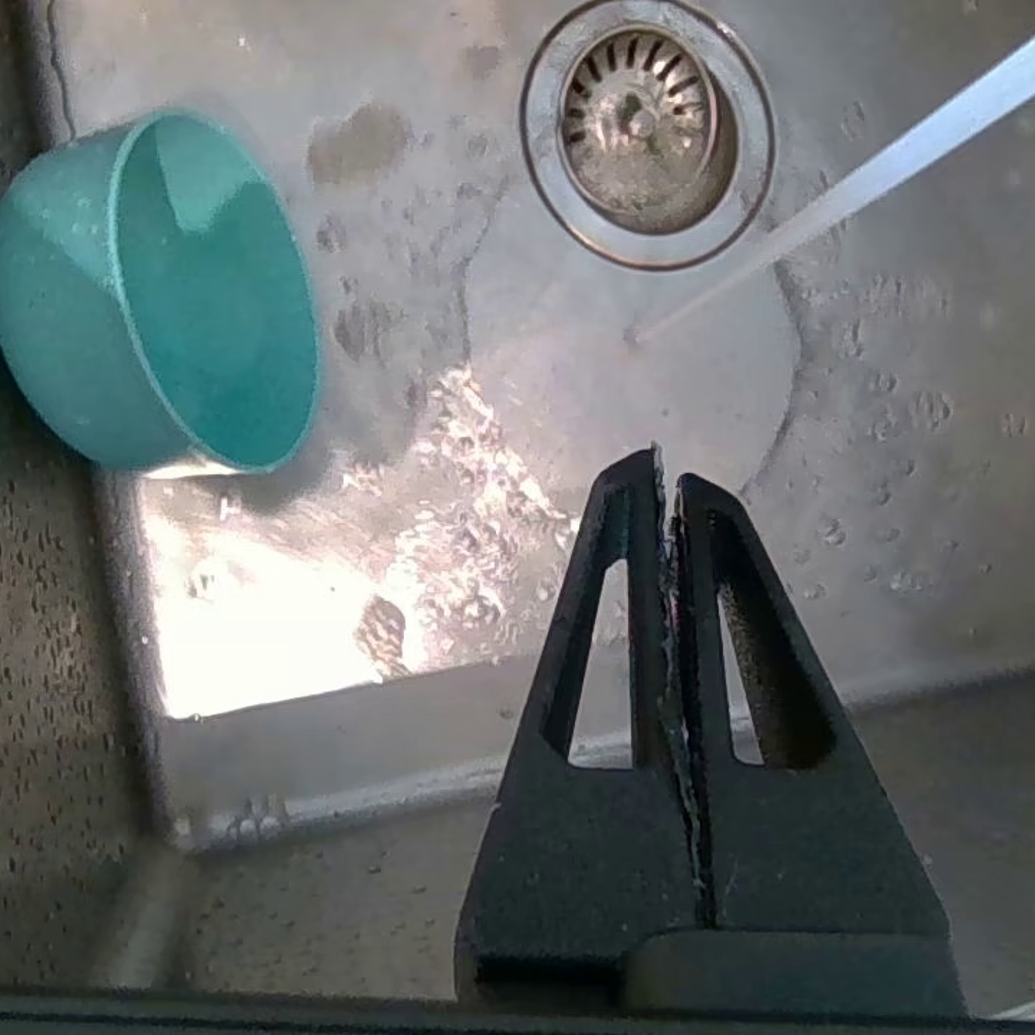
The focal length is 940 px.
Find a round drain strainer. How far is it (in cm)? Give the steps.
Position in the image: (646, 132)
Edges: (523, 134), (769, 134)
Size in the image = 769 - 523 = 246 px
Actual size ≈ 9.4 cm
Depth = focal length · actual size / size in the image = 940 · 9.4 / 246 = 35.9 cm
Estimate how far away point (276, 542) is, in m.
0.31
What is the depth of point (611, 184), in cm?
34.0
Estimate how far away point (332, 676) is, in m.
0.32
